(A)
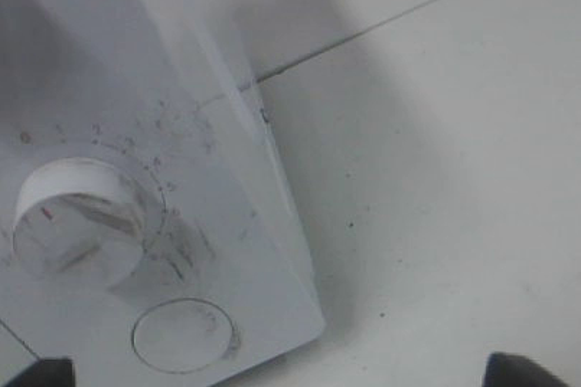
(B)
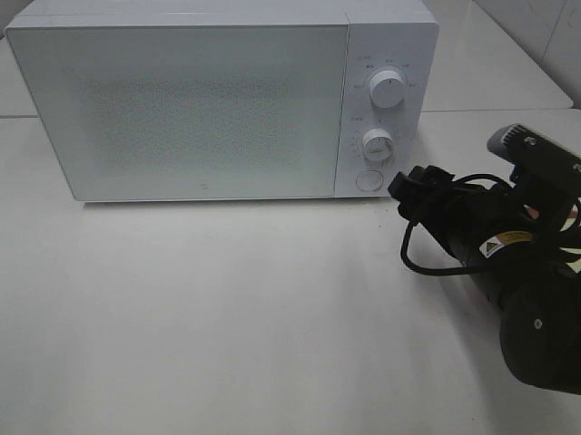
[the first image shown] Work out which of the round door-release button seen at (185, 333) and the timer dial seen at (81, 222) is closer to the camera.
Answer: timer dial
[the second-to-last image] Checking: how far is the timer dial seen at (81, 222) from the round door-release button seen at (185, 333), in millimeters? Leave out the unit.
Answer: 69
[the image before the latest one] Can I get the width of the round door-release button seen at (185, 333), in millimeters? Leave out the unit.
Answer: 35
